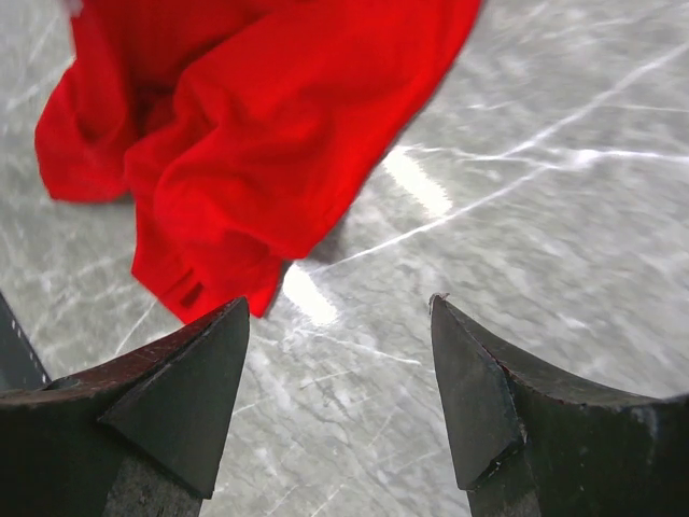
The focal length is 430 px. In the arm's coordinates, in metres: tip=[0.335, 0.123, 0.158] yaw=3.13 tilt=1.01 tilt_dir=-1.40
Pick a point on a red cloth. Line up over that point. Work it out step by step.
Red cloth: at (242, 117)
Spot straight below the gripper: (409, 306)
Gap right in the image ≈ -0.100 m
Gap up in the image ≈ 0.125 m
Image right, in the arm's axes = (cos(yaw), sin(yaw)) = (cos(3.13), sin(3.13)) = (-1.000, 0.012)
Image up, in the arm's axes = (-sin(yaw), cos(yaw)) = (-0.012, -1.000)
Move = gap right * image right + gap up * image up = -0.100 * (-1.000, 0.012) + 0.125 * (-0.012, -1.000) = (0.099, -0.126) m
Target = tip + move = (0.335, 0.123) + (0.099, -0.126) = (0.434, -0.003) m
Distance to move = sqrt(0.099^2 + (-0.126)^2) = 0.160 m
Already lined up (within 0.02 m)? 0.160 >= 0.02, so no
